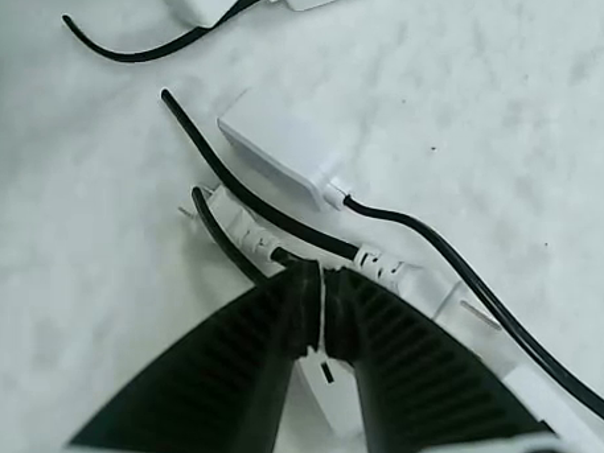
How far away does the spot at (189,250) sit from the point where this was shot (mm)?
About 240 millimeters.
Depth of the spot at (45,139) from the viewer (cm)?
About 28.5 centimeters.
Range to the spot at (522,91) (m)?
About 0.220 meters.
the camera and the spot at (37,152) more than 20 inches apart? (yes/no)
No.
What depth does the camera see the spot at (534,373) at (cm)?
About 16.6 centimeters.
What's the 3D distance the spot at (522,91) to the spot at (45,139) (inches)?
About 8.3 inches.
